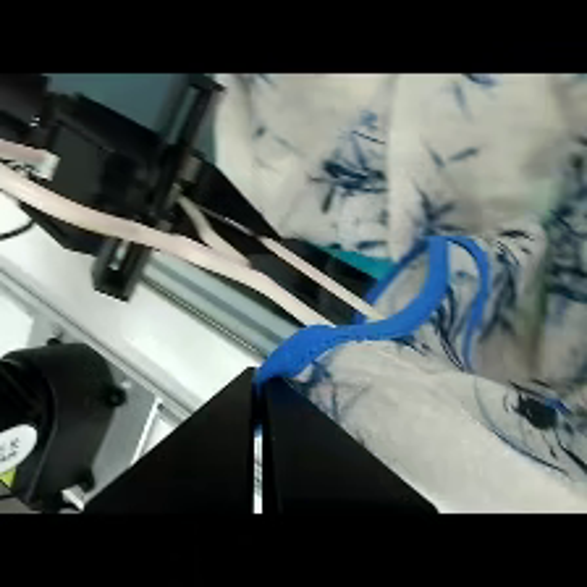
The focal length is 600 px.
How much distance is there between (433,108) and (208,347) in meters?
0.283

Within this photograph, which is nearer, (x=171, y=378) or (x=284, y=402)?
(x=284, y=402)

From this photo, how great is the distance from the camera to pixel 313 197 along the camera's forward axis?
467 mm

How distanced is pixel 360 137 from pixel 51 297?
15.97 inches

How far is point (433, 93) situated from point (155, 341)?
1.115 ft

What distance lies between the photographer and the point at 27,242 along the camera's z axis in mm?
689

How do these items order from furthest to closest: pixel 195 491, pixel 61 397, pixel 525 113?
pixel 61 397, pixel 525 113, pixel 195 491

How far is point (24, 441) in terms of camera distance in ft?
1.695

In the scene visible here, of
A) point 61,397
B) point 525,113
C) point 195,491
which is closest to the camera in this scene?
point 195,491

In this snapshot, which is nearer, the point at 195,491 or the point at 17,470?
the point at 195,491

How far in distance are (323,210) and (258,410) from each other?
347 millimetres

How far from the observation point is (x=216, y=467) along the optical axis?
0.108 m

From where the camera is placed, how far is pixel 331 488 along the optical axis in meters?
0.098

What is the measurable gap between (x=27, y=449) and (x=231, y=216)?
30.1cm

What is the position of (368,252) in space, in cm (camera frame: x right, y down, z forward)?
(8.7, -5.4, 46.2)

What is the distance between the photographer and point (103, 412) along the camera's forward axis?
59.7 centimetres

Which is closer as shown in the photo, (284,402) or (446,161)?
(284,402)

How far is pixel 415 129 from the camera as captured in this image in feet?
1.323

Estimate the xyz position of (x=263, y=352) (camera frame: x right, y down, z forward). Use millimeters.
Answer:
(7, 26, 530)

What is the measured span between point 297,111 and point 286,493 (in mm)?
399

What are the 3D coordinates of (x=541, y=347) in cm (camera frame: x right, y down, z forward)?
(18.7, 1.6, 39.5)

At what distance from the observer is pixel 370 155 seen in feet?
1.395

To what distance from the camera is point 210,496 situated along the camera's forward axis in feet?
0.331
